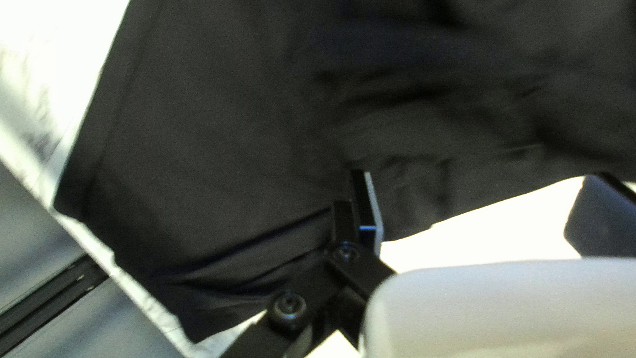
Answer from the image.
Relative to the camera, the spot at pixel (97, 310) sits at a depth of 57 cm.
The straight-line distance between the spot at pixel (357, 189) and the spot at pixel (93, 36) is 37 cm.
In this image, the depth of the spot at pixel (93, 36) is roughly 36 cm.
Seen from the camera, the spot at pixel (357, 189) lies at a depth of 13 cm.
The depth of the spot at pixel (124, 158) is 43 cm.
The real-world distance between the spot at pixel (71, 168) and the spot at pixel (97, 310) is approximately 25 cm.
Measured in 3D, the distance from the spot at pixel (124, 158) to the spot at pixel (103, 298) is 30 cm.
